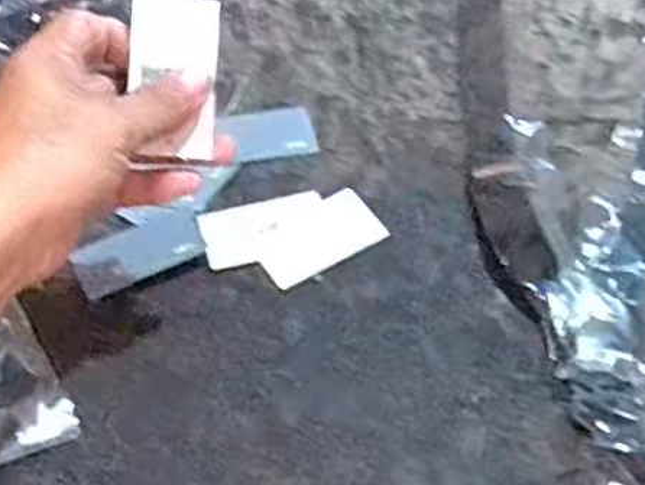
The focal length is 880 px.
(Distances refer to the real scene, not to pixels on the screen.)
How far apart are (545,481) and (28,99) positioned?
0.287 m

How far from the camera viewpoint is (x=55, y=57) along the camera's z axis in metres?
0.363

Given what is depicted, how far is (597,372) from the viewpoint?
17.39 inches

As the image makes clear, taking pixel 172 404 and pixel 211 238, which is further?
pixel 211 238

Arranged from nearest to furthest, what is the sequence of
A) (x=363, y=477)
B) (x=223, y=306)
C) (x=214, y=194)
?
1. (x=363, y=477)
2. (x=223, y=306)
3. (x=214, y=194)

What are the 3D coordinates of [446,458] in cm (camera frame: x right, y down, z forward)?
(5.9, 10.4, 42.4)

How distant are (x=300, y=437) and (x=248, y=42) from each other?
284 mm

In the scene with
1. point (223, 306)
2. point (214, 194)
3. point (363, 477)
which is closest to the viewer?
point (363, 477)

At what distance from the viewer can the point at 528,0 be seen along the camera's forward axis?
623 mm

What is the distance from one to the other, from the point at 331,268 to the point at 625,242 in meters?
0.160

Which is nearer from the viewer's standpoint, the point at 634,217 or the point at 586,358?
the point at 586,358

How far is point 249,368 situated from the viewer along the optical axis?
44.8 cm

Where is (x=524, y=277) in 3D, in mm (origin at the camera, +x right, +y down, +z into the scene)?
(108, 19, 483)

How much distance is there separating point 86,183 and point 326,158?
0.217m

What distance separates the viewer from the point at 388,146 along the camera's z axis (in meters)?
0.538

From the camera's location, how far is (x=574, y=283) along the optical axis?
1.549ft

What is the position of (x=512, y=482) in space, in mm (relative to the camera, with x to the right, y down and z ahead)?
(89, 114, 417)

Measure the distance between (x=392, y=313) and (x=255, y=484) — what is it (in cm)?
11.9

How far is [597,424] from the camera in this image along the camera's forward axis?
0.424 m

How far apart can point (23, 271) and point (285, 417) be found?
158mm

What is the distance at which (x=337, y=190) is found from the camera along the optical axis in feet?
1.697

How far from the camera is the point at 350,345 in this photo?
459 mm
